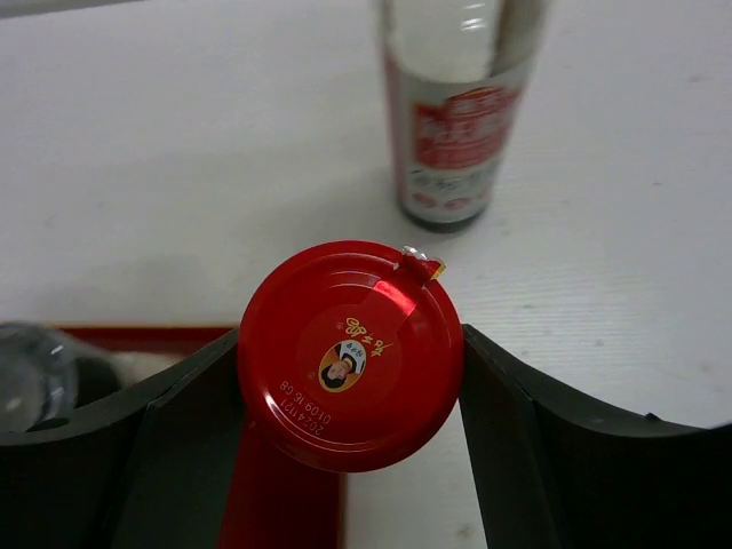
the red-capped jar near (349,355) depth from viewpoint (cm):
12
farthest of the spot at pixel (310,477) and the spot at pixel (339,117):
spot at pixel (339,117)
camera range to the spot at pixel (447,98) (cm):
17
